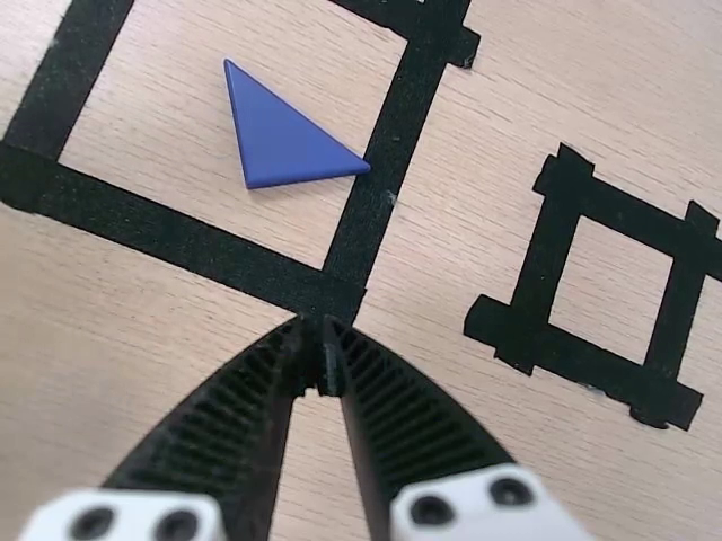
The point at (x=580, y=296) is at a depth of 219 mm.
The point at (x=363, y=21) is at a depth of 209 mm.
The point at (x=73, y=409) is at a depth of 173 mm.
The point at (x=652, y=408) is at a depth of 221 mm.
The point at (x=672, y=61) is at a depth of 241 mm.
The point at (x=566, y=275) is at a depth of 219 mm.
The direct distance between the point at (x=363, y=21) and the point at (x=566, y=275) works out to 135 mm.
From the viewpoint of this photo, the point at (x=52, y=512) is 73 mm away.
